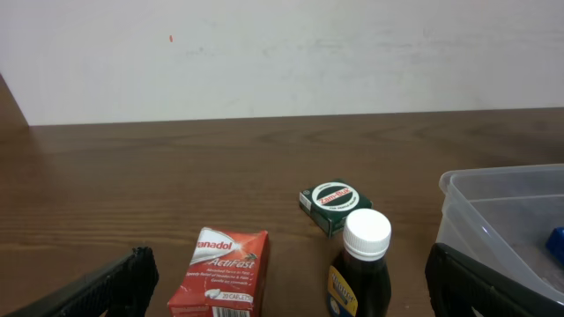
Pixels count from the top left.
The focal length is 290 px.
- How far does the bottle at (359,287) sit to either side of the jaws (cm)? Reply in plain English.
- The lateral move that lines the hand up with the bottle at (359,287) is 5.3 centimeters right.
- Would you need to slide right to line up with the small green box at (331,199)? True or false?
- true
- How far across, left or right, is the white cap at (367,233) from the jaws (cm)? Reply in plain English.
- To line the gripper up with the white cap at (367,233), it needs to move 5.3 centimeters right.
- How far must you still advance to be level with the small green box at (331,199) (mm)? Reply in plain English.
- Measured along the approach axis, the fingertips are short of the small green box at (331,199) by 217 millimeters.
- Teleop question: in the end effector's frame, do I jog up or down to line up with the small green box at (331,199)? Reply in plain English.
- In the gripper's own frame, pointing straight at the small green box at (331,199) requires the gripper to move down.
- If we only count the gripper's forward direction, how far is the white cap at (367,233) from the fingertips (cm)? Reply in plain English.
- The axial distance from the jaws to the white cap at (367,233) is 7.1 centimeters.
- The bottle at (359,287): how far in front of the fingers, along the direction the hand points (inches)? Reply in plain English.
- Ignoring sideways offset, the bottle at (359,287) is ahead of the fingertips along the gripper's axis by 2.7 inches.
